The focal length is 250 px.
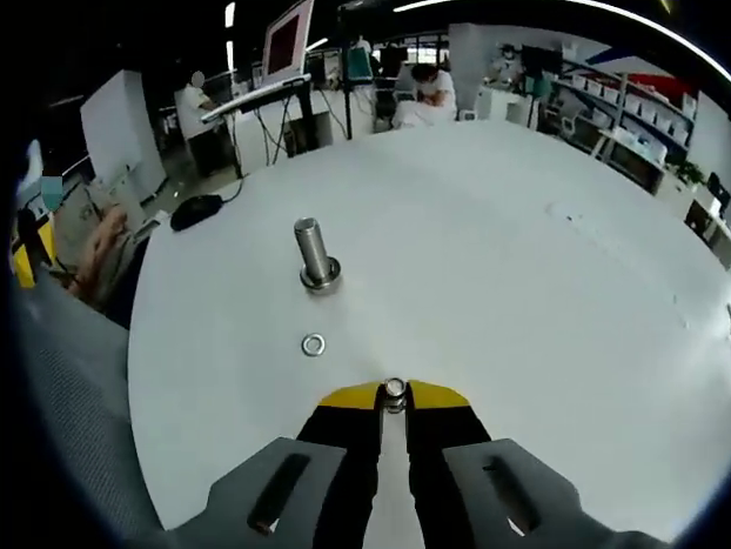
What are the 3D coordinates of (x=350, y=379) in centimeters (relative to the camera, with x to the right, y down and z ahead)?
(-1.1, 7.2, 16.0)

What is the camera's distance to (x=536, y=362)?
14.5 cm

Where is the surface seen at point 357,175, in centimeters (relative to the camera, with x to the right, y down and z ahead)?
(-1.4, -16.0, 38.0)

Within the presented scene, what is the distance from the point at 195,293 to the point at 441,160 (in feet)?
1.435

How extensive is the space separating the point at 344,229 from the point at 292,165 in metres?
0.281

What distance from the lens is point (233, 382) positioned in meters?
0.162

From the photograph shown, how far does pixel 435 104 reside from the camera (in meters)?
1.680

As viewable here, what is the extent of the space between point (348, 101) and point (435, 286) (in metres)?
1.831

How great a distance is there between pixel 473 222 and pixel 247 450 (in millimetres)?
311

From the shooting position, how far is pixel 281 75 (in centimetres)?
47.0

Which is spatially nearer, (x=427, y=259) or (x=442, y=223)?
(x=427, y=259)

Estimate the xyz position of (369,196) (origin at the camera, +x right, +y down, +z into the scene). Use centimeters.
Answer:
(0.5, -10.5, 32.6)

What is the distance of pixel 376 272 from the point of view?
8.97 inches

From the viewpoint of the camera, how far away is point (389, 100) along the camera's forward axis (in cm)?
236.0

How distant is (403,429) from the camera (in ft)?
0.431

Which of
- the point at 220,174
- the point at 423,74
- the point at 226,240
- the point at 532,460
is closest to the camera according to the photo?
the point at 532,460

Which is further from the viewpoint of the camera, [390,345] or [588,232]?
[588,232]

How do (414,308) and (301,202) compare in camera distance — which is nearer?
(414,308)

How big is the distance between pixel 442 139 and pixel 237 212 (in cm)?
46.7

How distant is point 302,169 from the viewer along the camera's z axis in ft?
1.414

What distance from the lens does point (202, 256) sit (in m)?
0.282

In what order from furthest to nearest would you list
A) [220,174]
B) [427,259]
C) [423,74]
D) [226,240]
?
[220,174] → [423,74] → [226,240] → [427,259]

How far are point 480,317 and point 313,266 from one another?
140mm
